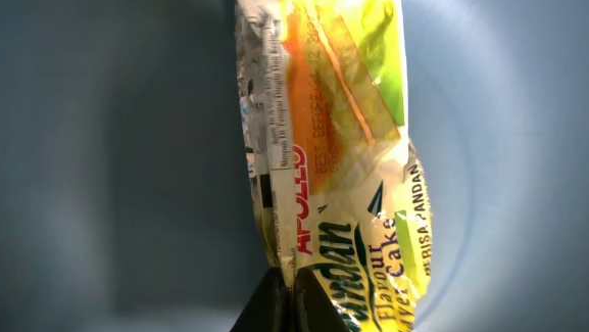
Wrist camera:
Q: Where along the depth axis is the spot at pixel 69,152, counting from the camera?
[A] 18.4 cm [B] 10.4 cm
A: B
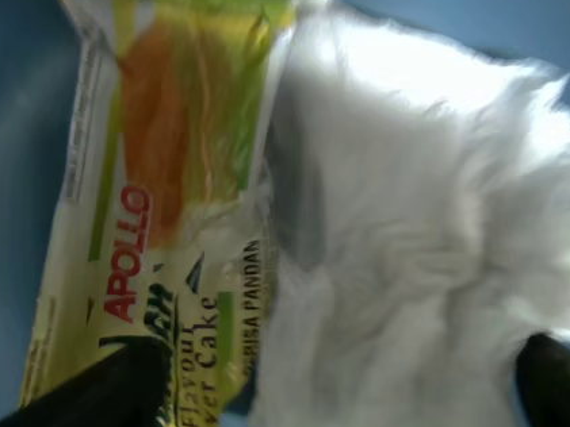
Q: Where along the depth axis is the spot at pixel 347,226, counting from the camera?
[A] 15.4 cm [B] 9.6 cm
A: B
